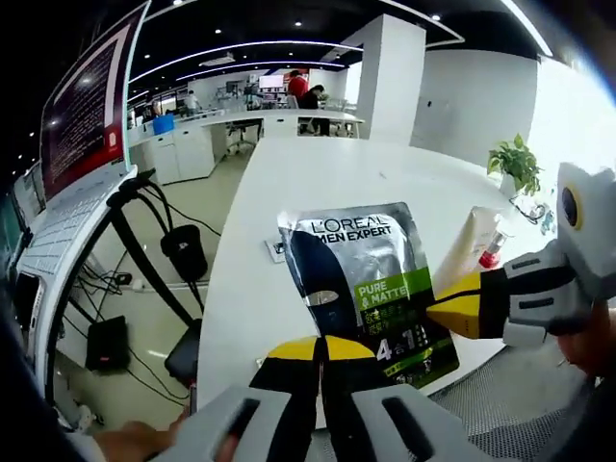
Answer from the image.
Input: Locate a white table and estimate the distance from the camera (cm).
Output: (289, 192), 49.3 centimeters
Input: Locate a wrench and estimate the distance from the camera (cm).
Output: I don't see any wrench in this image.
